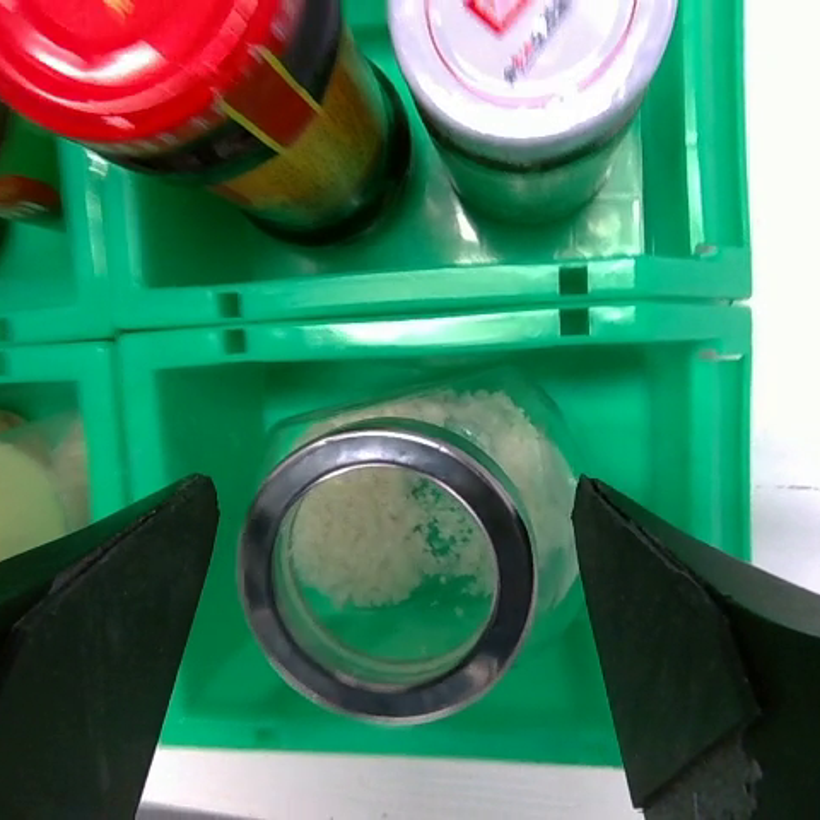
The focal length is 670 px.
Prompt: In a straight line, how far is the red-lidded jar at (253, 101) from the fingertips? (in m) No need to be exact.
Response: 0.08 metres.

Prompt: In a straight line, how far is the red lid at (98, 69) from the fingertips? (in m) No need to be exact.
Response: 0.10 metres.

